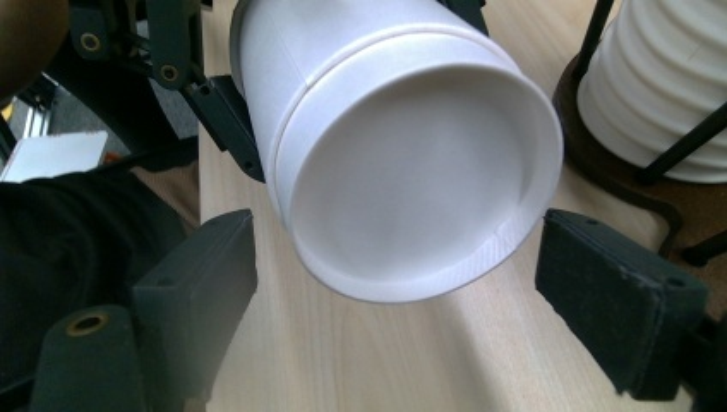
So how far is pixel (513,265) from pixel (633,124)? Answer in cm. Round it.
8 centimeters.
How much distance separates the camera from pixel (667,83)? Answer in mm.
135 millimeters.
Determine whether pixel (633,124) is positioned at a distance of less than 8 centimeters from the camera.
No.
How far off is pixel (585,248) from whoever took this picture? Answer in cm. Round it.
8 centimeters.
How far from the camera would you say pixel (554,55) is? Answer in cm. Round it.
22 centimeters.
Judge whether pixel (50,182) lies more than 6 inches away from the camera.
Yes.
